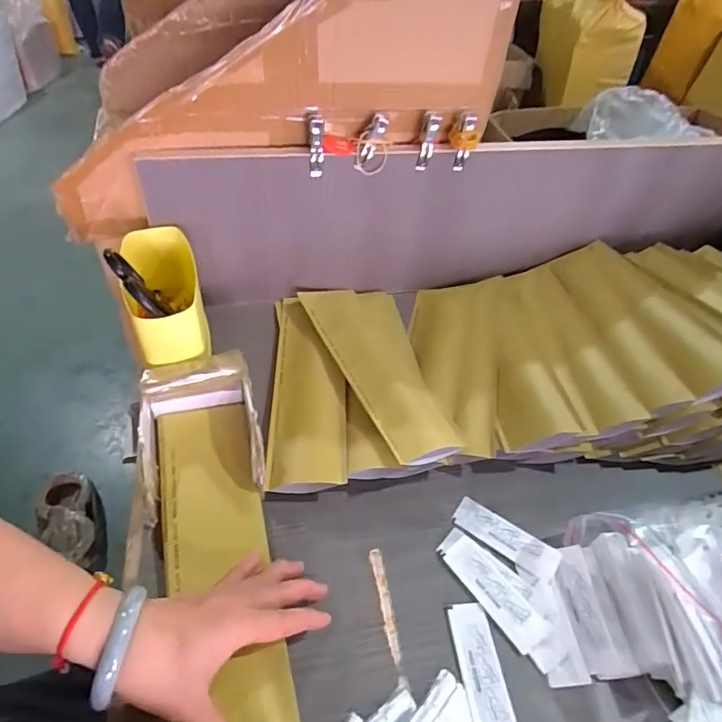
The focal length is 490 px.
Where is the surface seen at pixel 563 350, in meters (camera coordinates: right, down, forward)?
(0.222, -0.013, 0.547)

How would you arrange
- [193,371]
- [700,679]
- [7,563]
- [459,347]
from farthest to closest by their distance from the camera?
[459,347] → [193,371] → [700,679] → [7,563]

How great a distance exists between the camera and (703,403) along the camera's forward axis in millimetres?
477

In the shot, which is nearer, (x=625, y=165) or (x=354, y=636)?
(x=354, y=636)

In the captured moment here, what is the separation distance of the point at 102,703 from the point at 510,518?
1.127ft

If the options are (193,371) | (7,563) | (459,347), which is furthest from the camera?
(459,347)

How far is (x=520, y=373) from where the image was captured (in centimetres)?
53.4

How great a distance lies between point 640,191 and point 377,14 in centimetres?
38.8

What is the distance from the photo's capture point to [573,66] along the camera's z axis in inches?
71.87

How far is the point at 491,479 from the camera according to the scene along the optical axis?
0.50m

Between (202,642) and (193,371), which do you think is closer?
(202,642)

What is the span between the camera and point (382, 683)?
0.37 meters

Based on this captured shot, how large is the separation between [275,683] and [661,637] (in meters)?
0.29

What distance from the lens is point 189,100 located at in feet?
1.50

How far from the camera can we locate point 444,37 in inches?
19.45

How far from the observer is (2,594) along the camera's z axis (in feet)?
0.95

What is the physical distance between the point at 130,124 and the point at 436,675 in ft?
1.82

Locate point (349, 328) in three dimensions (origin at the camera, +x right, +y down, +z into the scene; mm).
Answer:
(-15, -38, 575)

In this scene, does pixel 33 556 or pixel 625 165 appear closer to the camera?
pixel 33 556

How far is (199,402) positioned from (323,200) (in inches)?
10.21

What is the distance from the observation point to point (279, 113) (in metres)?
0.50

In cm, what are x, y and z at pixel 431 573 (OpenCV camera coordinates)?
(6.0, 18.1, 43.0)

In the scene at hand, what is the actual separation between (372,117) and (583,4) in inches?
65.45
